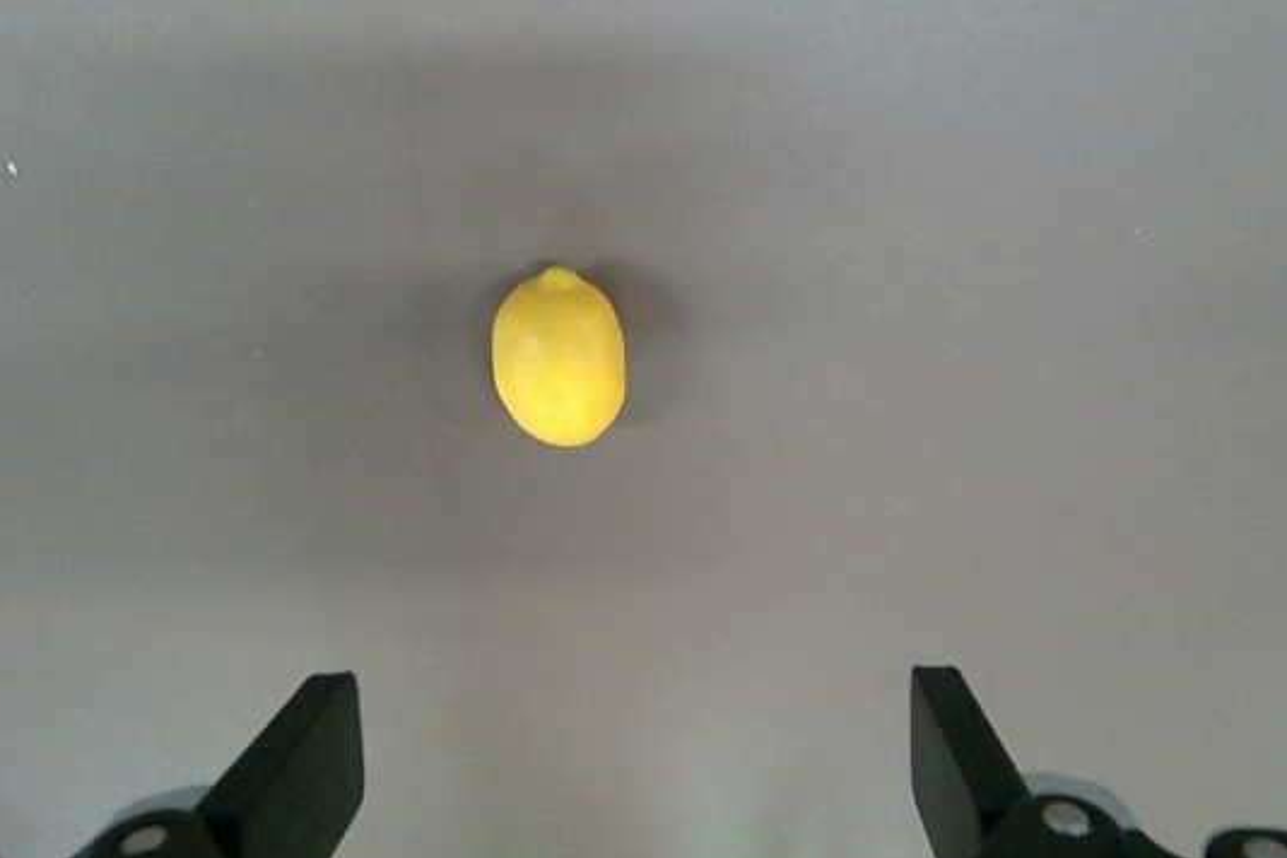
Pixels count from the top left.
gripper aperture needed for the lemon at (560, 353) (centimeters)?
6.2 cm.
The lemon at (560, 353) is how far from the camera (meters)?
0.432 m.
